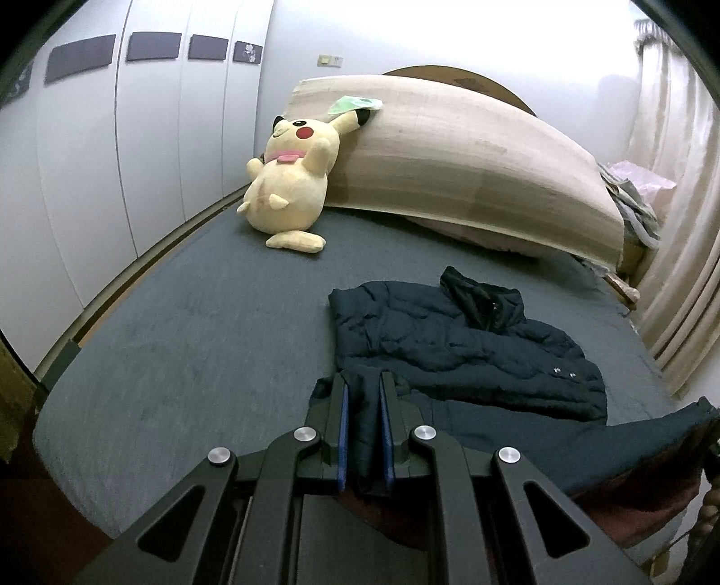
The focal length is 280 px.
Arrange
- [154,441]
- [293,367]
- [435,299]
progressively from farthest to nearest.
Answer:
1. [435,299]
2. [293,367]
3. [154,441]

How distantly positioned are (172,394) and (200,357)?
0.214 feet

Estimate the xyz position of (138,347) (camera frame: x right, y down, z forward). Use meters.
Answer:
(-0.312, 0.056, 0.300)

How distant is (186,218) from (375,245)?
1255mm

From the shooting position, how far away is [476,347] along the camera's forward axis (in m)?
0.330

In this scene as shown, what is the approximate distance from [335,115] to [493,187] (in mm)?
439

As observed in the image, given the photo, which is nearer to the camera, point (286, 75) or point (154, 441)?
point (154, 441)

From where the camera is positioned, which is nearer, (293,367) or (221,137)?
(293,367)

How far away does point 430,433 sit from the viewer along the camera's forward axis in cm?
7.7

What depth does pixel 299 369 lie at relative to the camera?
332mm

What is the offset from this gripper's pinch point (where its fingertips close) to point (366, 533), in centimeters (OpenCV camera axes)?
(0.8, 17.7, 6.6)

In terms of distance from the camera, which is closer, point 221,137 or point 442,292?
point 442,292

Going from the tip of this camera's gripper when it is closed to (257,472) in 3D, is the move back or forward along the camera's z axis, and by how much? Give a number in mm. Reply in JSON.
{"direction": "back", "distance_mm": 65}

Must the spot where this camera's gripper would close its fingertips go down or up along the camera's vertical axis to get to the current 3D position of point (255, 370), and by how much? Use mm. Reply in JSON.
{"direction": "down", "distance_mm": 41}

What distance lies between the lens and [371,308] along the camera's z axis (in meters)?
0.371

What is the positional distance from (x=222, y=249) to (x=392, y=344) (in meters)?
0.396

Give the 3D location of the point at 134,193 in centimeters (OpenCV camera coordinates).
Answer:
(-99.5, -51.4, 85.3)

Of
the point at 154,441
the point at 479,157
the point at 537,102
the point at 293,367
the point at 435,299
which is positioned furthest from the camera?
the point at 537,102

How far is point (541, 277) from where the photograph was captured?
652mm

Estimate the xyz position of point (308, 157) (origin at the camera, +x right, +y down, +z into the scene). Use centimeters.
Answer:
(-9.9, -30.3, 49.1)

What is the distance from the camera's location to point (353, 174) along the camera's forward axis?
642 millimetres

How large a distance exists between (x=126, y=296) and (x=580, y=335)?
909 millimetres

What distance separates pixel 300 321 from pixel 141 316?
0.264m

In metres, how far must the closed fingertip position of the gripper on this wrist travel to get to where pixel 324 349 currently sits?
0.235

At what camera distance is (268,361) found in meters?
0.333

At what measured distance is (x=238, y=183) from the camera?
166.6 cm

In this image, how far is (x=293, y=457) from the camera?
67 millimetres
